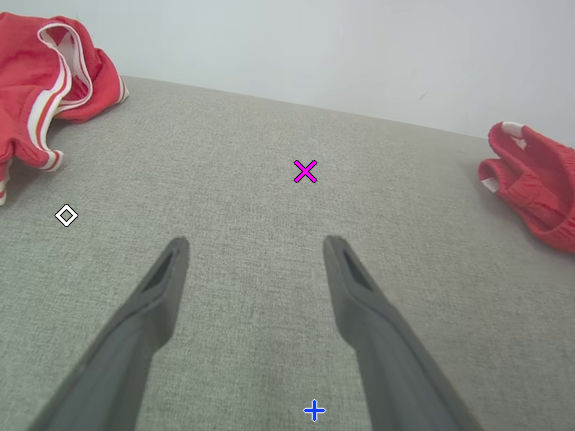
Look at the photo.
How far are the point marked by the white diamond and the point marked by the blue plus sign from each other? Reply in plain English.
Straight-line distance, the point marked by the white diamond to the point marked by the blue plus sign: 18.2 cm.
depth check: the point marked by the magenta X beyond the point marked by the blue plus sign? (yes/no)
Yes
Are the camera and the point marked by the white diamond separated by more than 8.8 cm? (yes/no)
Yes
